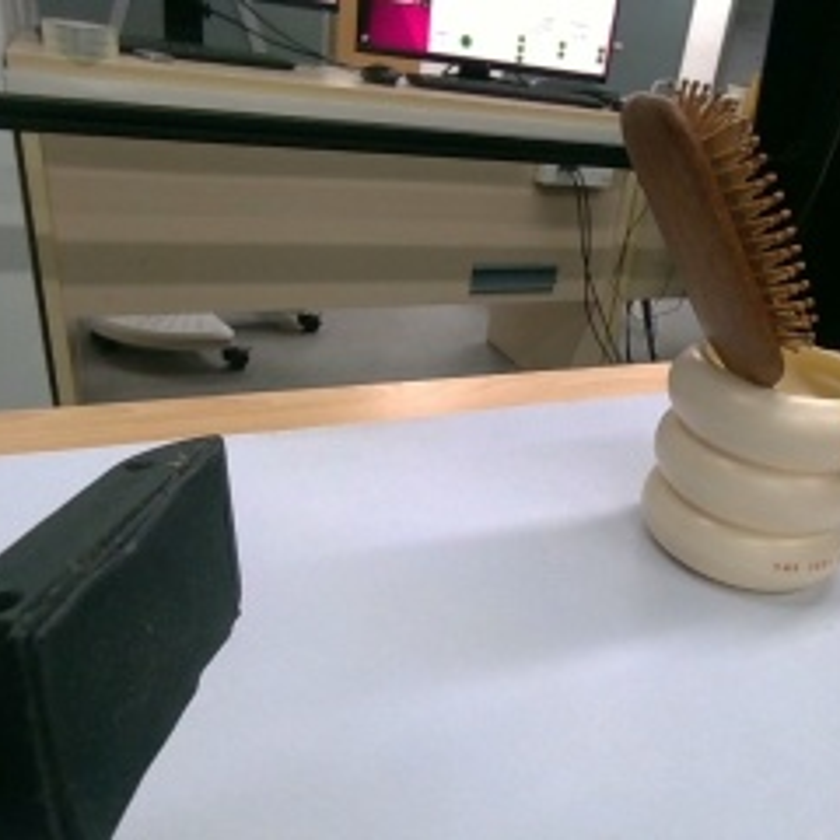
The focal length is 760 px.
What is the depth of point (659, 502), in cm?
36.7
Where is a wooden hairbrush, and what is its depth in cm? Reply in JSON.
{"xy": [698, 162], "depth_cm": 26.6}
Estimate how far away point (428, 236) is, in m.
1.54
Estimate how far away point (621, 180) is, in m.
1.66
